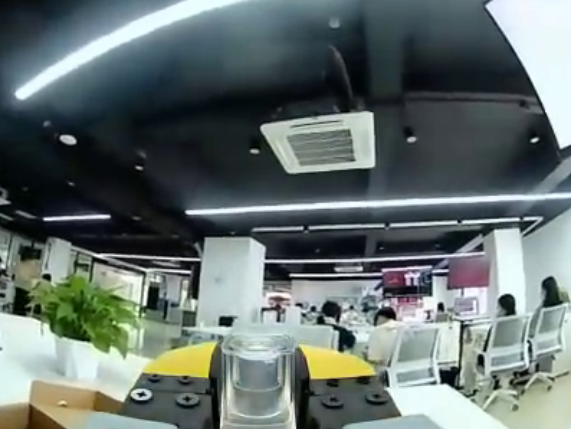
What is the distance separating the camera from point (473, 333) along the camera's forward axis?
3082 mm

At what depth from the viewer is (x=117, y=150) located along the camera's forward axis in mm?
3156

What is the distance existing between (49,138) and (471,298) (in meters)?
5.488

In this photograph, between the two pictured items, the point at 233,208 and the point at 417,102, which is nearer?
the point at 417,102

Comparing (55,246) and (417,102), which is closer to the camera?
(417,102)

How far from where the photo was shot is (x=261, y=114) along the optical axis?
2727mm

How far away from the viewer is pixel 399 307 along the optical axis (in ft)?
10.768

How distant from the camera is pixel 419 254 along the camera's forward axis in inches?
209.99

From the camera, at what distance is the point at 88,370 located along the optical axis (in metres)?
0.693

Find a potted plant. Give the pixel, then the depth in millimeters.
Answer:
(82, 320), 682 millimeters

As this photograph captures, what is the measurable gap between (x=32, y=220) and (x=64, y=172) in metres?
1.984

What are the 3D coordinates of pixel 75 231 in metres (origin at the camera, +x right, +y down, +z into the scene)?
(-3.664, 0.310, 4.403)

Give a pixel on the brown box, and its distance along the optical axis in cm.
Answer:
(43, 421), 24.2 cm

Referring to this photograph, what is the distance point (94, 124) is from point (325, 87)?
2411mm

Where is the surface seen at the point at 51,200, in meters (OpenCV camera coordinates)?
(-4.127, -0.232, 4.201)

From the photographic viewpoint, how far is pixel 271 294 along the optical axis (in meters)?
5.289

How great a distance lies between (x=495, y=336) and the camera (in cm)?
216.5

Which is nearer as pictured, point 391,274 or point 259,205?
point 391,274

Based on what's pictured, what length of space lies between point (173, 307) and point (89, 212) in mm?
2239
